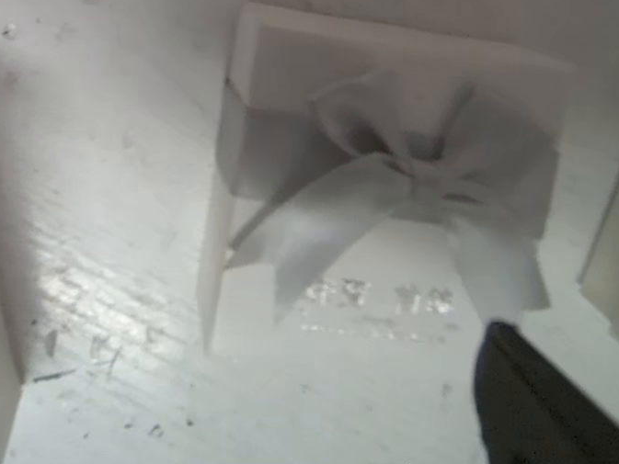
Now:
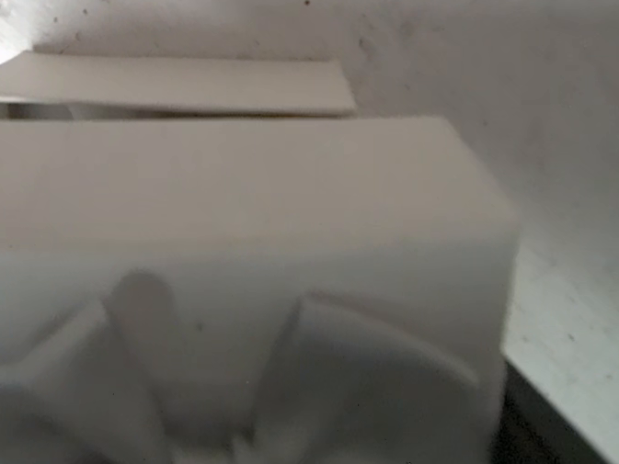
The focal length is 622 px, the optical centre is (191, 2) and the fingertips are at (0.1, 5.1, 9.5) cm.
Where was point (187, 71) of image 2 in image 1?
out of view
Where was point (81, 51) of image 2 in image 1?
out of view
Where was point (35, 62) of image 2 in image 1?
out of view
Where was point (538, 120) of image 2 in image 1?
[130, 125]
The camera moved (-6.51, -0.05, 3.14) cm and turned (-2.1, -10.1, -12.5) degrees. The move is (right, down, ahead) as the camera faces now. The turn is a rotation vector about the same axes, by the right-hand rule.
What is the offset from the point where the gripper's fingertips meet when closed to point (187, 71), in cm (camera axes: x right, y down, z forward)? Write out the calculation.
In image 1: out of view, so can't triangulate
Depth by eye ≈ 13.0 cm
Right of the camera = (x - centre x) * depth / focal length = (187 - 191) * 13.0 / 622 = -0.1 cm
Down from the camera = (y - centre y) * depth / focal length = (71 - 2) * 13.0 / 622 = 1.4 cm
Offset = (right, down, depth) - fingertips = (-0.1, 1.4, 13.0) - (0.1, 5.1, 9.5) = (-0.2, -3.7, 3.5) cm
Would closing now pinch that exact spot? no
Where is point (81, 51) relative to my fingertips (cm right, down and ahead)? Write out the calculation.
In image 1: out of view, so can't triangulate
Depth by eye ≈ 14.1 cm
Right of the camera = (x - centre x) * depth / focal length = (81 - 191) * 14.1 / 622 = -2.5 cm
Down from the camera = (y - centre y) * depth / focal length = (51 - 2) * 14.1 / 622 = 1.1 cm
Offset = (right, down, depth) - fingertips = (-2.5, 1.1, 14.1) - (0.1, 5.1, 9.5) = (-2.6, -4.0, 4.6) cm
Would closing now pinch that exact spot? no
